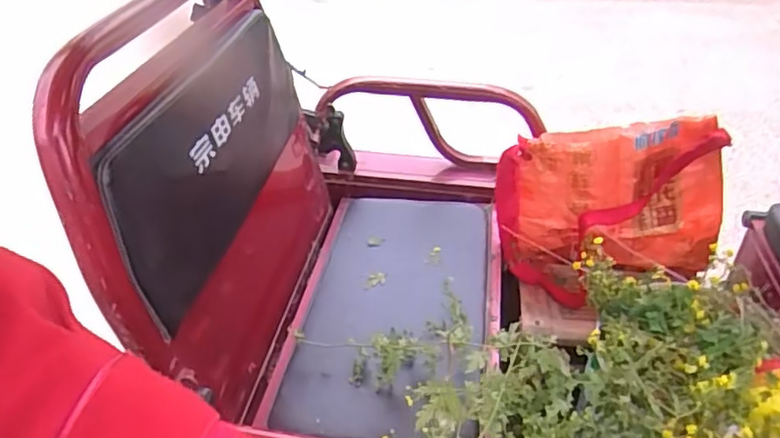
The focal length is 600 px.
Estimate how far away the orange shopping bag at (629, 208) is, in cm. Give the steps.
Edge pixels: (495, 205), (723, 205)
Physical size ≈ 40.0 cm
Apparent size = 723 − 495 = 228 px
Distance = focal length × physical size ÷ apparent size = 600 × 40.0 ÷ 228 = 105.3 cm
